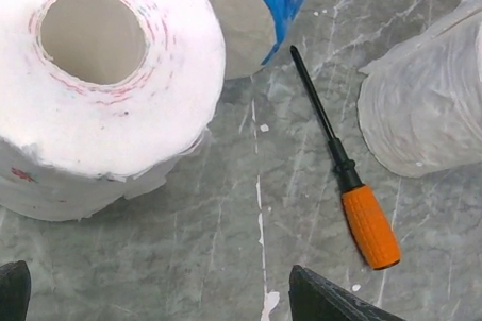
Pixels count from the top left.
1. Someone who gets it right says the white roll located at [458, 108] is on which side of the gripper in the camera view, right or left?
right
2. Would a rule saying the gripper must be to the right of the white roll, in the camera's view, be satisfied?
no
